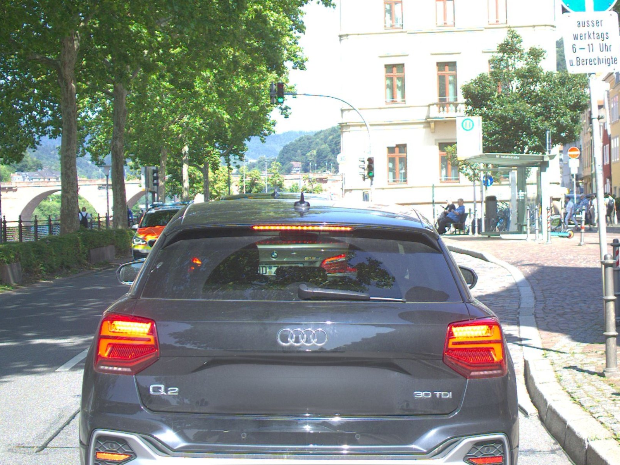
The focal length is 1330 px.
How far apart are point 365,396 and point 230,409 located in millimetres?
549

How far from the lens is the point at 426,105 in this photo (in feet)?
225

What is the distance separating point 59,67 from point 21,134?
3347 mm

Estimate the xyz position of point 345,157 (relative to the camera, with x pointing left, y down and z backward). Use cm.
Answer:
(-185, -384, -6871)

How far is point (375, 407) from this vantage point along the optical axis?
4.98 m

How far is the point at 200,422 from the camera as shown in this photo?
491 centimetres

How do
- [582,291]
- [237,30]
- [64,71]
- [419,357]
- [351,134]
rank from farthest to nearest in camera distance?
[351,134], [64,71], [237,30], [582,291], [419,357]

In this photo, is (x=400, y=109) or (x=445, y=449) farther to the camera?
(x=400, y=109)

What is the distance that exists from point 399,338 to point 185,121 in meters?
69.5

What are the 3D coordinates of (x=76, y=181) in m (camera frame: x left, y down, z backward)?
(6.92, -1.52, -39.39)

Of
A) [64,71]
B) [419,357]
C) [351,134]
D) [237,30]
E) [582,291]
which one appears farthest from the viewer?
[351,134]

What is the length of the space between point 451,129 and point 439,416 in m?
64.2

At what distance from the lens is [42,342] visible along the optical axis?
1480cm

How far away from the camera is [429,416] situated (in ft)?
16.2

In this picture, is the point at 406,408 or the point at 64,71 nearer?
the point at 406,408

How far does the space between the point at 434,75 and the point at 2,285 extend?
45024 mm

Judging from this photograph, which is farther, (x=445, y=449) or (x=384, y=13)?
(x=384, y=13)

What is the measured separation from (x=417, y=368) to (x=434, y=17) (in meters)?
64.8

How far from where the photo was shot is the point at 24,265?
89.8ft

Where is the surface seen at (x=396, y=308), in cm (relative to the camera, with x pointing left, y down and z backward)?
(-32, 28, -499)

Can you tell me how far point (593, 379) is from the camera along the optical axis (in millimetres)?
9633

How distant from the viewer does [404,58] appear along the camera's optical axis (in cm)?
6876

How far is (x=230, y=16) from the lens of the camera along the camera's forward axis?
3540 cm
